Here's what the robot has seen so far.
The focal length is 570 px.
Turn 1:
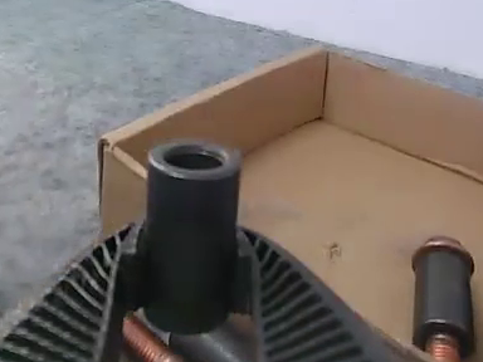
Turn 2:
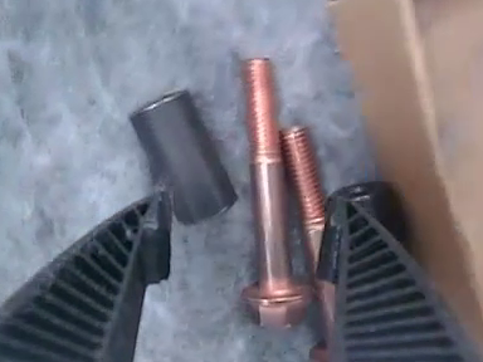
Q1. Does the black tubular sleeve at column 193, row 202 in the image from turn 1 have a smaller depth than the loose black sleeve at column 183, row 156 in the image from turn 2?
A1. yes

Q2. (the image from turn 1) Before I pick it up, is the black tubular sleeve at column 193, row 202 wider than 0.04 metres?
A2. no

